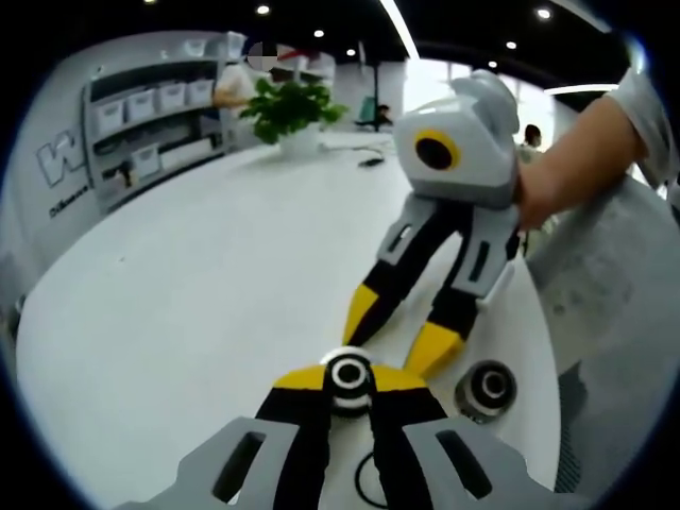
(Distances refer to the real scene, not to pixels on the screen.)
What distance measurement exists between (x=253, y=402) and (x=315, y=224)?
23.5cm

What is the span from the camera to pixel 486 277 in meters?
0.104

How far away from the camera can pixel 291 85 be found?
55.2cm

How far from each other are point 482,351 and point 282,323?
161 mm

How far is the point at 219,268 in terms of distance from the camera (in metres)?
0.227

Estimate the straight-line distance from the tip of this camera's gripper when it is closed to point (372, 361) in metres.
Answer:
0.016

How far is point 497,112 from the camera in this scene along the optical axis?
8.3 centimetres

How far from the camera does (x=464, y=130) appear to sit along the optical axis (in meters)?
0.090

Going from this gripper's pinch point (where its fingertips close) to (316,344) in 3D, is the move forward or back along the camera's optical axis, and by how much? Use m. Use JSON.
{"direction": "forward", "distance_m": 0.039}

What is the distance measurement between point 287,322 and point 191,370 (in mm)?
90

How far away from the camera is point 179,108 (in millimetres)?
1225

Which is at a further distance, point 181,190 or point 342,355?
point 181,190

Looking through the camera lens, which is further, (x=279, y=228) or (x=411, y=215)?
(x=279, y=228)

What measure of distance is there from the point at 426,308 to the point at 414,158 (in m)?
0.121

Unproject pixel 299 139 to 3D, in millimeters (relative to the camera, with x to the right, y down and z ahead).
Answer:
(-153, -405, 670)

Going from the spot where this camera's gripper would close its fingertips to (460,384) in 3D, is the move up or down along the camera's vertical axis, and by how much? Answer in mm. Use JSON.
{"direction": "down", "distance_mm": 20}

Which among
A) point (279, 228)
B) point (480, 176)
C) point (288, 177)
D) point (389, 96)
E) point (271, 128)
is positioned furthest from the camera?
point (389, 96)

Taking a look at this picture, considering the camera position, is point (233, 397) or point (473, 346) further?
point (473, 346)

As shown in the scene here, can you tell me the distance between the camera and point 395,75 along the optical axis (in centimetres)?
350.0

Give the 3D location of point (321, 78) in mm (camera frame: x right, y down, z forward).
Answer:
(-397, -3117, 2915)

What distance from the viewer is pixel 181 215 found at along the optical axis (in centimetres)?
37.3

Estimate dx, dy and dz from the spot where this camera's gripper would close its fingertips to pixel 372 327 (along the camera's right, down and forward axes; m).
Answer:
(0.016, -0.012, 0.034)

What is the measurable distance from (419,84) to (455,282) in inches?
201.62

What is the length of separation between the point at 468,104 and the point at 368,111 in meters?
2.023

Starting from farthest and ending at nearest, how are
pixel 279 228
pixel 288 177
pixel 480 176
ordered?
pixel 288 177, pixel 279 228, pixel 480 176

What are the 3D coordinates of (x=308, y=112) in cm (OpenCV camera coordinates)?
(-11.4, -46.9, 59.6)

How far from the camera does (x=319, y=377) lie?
0.089 metres
